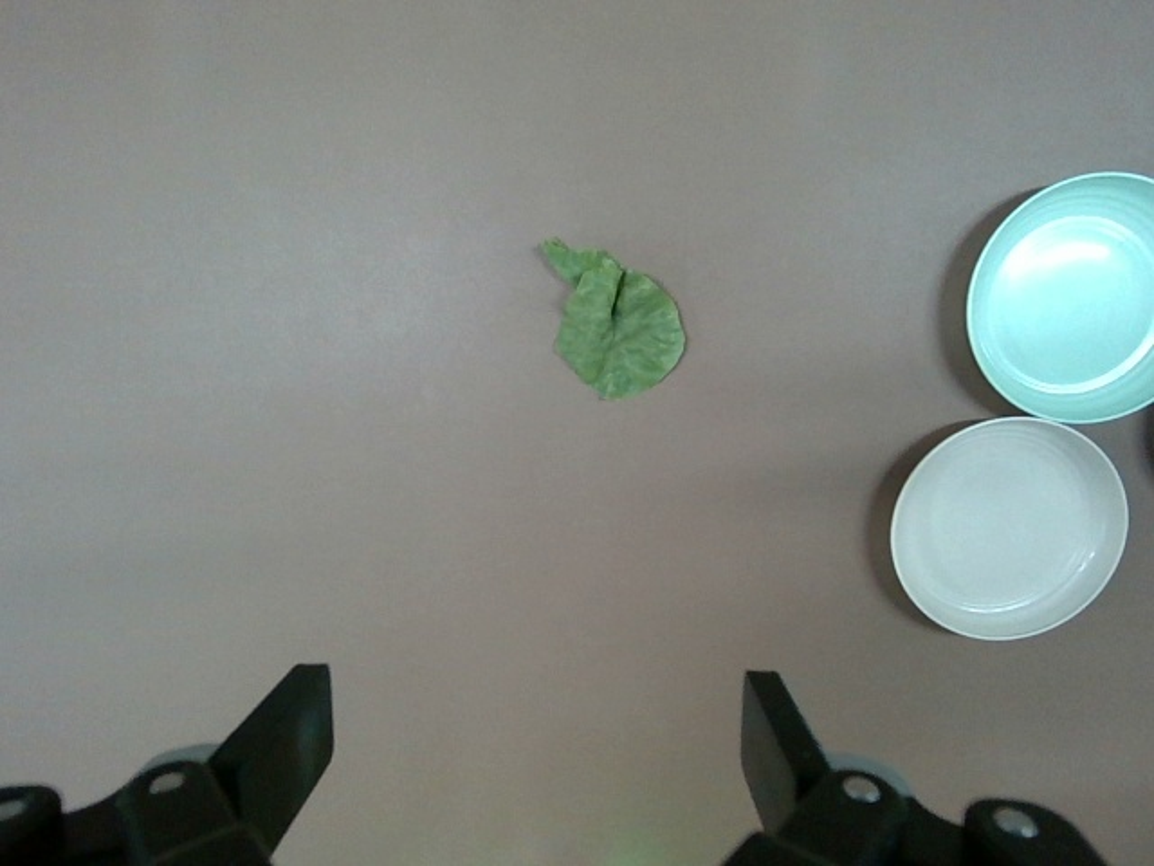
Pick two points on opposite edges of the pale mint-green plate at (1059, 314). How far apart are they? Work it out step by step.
True size ≈ 19.1 cm
Edge pixels: (1060, 183), (1060, 419)
Size in pixels = 419 - 183 = 236 px
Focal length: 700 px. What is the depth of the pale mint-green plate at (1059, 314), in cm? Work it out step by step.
Depth = focal length · true size / size in pixels = 700 · 19.1 / 236 = 56.7 cm
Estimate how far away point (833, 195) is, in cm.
57.5
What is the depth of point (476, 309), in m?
0.599
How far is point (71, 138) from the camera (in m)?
0.585
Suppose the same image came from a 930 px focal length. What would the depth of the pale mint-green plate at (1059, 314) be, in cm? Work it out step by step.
Depth = focal length · true size / size in pixels = 930 · 19.1 / 236 = 75.3 cm
